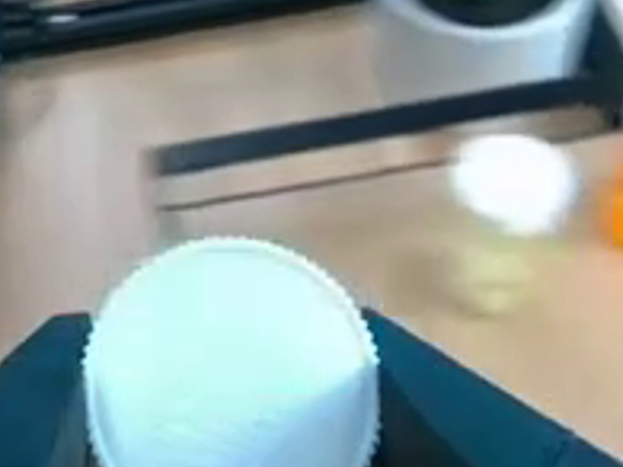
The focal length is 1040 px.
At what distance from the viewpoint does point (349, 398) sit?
92mm

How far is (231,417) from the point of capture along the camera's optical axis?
0.091 m

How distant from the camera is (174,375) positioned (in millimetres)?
91

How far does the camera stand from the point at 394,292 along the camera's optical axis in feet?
1.080

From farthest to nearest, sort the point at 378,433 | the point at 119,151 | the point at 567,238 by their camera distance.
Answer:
1. the point at 119,151
2. the point at 567,238
3. the point at 378,433

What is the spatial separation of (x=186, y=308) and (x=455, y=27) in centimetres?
41.4

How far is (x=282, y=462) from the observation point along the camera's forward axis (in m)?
0.091

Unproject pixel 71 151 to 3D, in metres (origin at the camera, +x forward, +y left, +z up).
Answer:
(0.535, 0.127, 0.043)

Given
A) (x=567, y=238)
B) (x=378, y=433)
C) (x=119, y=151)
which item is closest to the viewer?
(x=378, y=433)

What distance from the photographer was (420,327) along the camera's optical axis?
0.324 meters

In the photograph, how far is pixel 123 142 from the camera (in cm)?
53.9

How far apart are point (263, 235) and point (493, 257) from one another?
0.232 ft

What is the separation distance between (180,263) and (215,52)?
0.488 meters

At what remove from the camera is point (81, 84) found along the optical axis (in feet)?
1.831

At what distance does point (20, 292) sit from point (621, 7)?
34.2cm

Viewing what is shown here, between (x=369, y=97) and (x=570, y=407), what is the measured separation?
273mm

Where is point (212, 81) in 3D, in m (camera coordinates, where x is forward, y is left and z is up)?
(0.559, 0.055, 0.082)

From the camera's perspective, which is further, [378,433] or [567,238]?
[567,238]

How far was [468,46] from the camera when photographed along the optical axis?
0.491 metres

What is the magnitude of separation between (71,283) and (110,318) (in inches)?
16.42

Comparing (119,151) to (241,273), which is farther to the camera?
(119,151)

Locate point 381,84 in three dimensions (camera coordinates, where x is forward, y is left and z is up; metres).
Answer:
(0.554, -0.034, 0.078)
